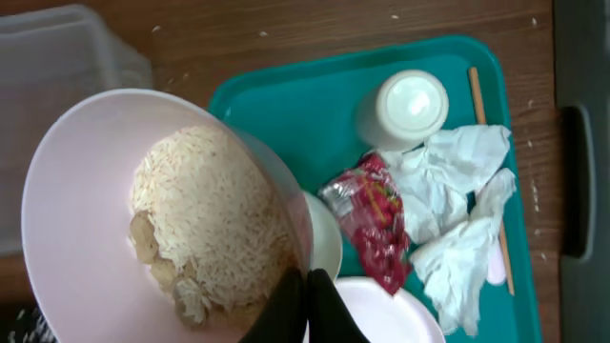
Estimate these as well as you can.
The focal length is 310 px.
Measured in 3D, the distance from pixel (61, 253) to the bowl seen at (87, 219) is 17 millimeters.
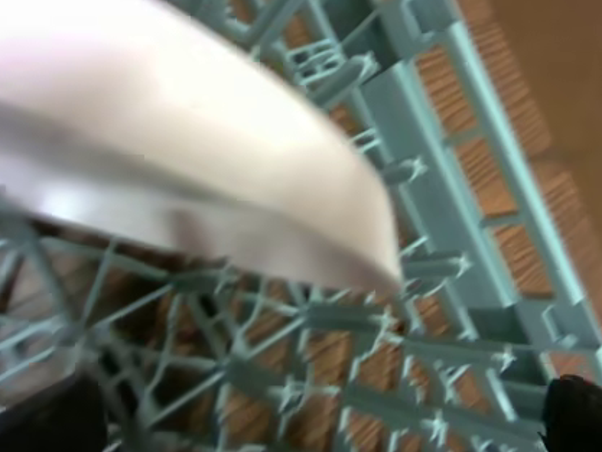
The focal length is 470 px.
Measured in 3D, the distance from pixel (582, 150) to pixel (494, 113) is 221 millimeters.
